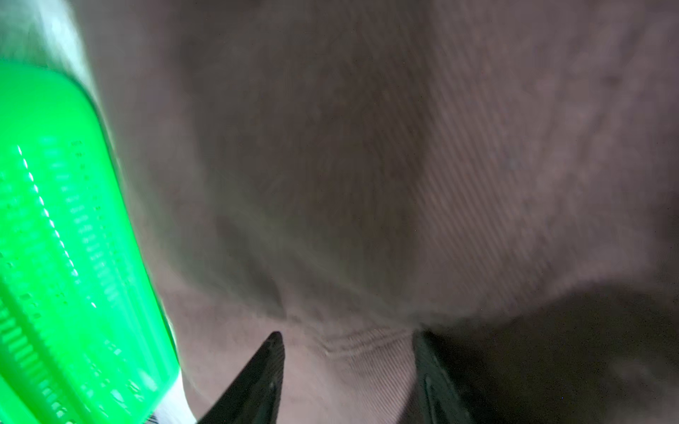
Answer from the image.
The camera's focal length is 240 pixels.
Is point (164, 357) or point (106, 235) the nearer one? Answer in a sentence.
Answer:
Weighing point (164, 357) against point (106, 235) for camera distance, the nearer is point (106, 235).
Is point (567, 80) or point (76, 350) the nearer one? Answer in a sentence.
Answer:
Weighing point (567, 80) against point (76, 350) for camera distance, the nearer is point (567, 80).
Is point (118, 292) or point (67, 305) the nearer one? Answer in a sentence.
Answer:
Weighing point (118, 292) against point (67, 305) for camera distance, the nearer is point (67, 305).
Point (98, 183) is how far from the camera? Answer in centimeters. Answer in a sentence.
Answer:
The distance between the lens and point (98, 183) is 17.2 cm.
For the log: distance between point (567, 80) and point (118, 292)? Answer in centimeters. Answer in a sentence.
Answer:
The distance of point (567, 80) from point (118, 292) is about 29.1 cm.
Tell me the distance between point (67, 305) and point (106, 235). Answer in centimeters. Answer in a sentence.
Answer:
The actual distance between point (67, 305) and point (106, 235) is close to 4.7 cm.
